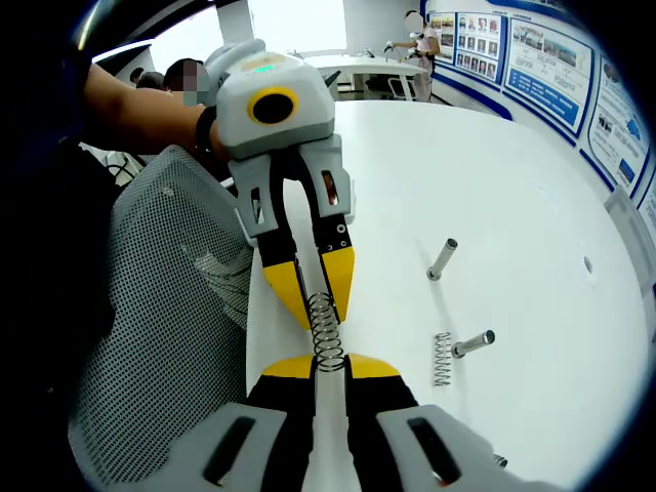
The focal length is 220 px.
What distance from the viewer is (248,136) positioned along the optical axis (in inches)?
4.49

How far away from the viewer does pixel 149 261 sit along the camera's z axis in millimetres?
151

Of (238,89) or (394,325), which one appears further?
(394,325)

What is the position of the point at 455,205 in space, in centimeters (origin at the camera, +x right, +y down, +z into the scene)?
(18.3, -7.1, 27.8)

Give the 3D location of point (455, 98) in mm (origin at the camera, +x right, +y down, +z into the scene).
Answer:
(1997, -2493, 2392)

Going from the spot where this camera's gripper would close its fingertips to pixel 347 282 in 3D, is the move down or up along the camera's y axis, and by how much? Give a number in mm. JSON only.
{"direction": "up", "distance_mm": 43}

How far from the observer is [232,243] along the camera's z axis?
25.9 cm

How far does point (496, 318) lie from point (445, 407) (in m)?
0.113

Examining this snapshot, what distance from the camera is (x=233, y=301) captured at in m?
0.233

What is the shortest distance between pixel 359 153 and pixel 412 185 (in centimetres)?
12.6

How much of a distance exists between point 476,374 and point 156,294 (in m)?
0.316

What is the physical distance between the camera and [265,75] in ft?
0.260

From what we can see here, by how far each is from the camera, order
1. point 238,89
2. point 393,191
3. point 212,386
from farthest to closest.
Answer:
1. point 393,191
2. point 212,386
3. point 238,89

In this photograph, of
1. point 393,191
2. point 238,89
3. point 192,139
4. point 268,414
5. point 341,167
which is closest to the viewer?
point 268,414

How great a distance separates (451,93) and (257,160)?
4002 millimetres

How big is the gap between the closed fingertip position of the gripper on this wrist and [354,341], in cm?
6.9

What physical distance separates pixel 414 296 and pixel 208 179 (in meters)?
0.274

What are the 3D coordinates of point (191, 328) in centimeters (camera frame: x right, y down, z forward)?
(-14.0, 7.5, 17.3)

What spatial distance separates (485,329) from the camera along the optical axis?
17.7 cm

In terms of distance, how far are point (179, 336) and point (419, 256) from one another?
0.881ft

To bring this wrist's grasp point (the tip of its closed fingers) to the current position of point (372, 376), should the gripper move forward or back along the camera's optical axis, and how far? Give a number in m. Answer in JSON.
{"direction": "back", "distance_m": 0.047}

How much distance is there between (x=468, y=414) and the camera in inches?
5.14

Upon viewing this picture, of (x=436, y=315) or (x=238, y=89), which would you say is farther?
(x=436, y=315)

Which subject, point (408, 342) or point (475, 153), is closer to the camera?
point (408, 342)

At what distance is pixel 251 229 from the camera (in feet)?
0.440

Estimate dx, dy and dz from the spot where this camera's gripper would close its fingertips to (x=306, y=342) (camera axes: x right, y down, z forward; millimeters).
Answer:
(-28, 24, 67)

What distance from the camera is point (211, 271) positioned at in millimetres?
218
